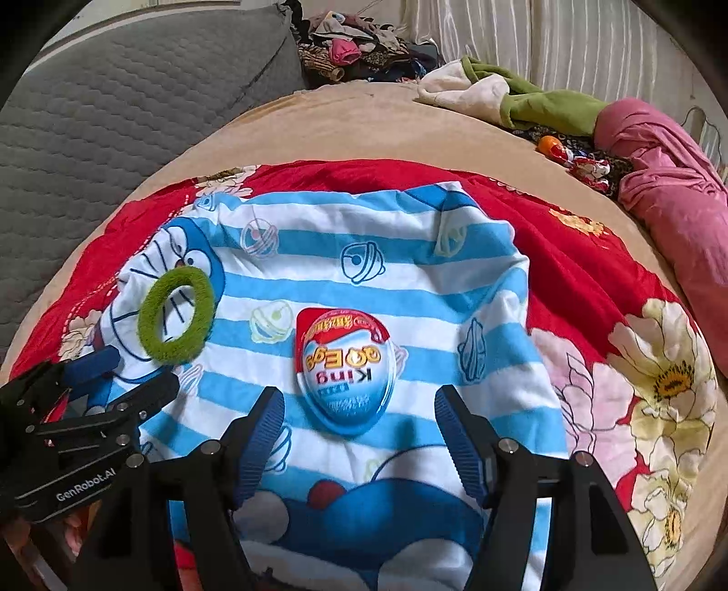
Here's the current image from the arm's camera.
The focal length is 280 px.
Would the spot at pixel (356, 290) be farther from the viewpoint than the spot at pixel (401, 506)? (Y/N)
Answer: Y
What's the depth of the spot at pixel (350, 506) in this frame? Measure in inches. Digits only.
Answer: 5.0
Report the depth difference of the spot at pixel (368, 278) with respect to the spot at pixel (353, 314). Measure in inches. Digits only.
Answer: 2.6
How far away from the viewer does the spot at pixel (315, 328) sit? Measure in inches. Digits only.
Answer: 5.6
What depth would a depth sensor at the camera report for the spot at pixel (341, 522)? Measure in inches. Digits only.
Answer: 4.7
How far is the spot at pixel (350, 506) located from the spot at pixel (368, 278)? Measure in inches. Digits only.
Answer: 6.2
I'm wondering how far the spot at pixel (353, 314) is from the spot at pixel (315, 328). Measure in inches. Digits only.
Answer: 0.8
